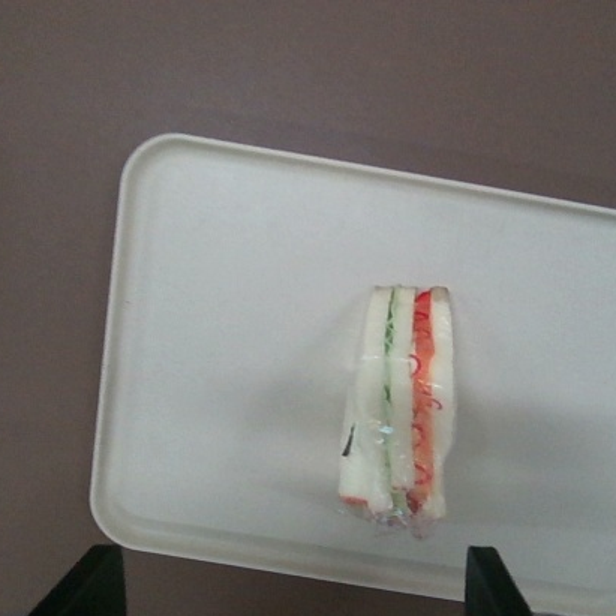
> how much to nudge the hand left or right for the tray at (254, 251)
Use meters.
left 0.041 m
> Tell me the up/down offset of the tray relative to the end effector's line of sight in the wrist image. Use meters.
up 0.090 m
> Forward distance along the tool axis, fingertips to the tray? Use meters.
0.214 m
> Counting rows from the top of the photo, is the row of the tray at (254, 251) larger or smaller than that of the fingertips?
smaller
